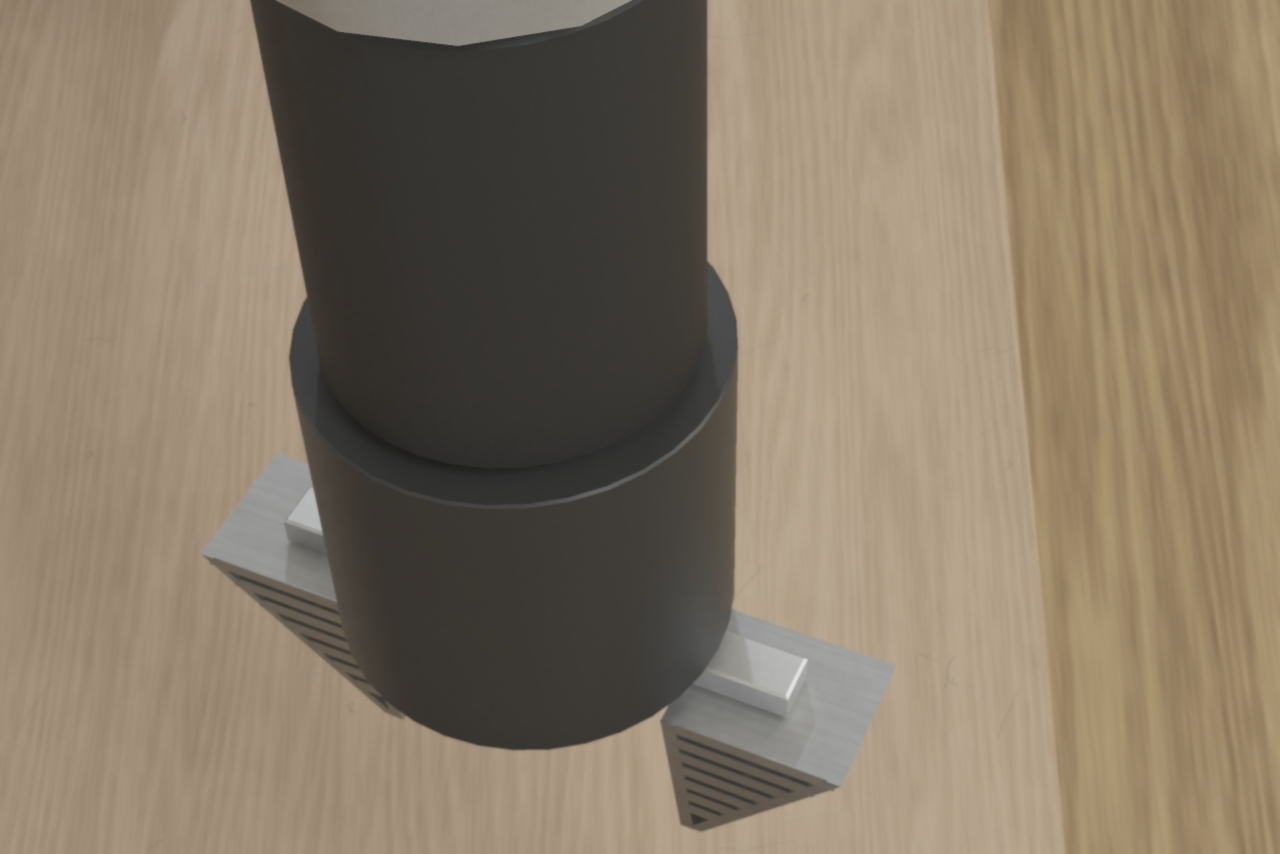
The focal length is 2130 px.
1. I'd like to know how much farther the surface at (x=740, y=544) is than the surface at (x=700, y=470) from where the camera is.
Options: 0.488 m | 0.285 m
0.285 m
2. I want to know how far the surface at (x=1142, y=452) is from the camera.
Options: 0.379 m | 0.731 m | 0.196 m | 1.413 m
1.413 m
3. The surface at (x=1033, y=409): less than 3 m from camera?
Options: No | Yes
Yes
